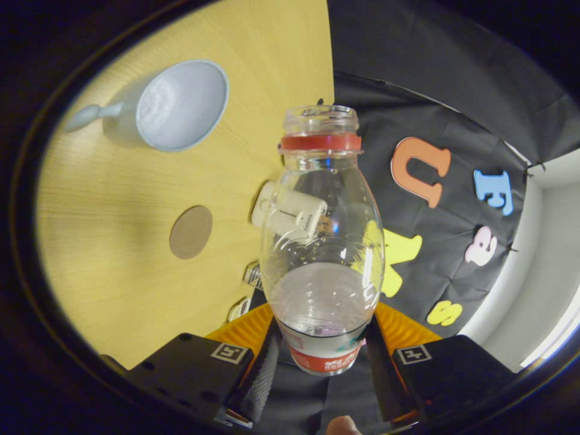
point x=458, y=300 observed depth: 763 mm.
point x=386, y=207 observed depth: 776 mm.
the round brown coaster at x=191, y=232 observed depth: 346 mm.
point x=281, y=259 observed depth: 84 mm.
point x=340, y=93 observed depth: 761 mm.
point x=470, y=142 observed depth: 660 mm.
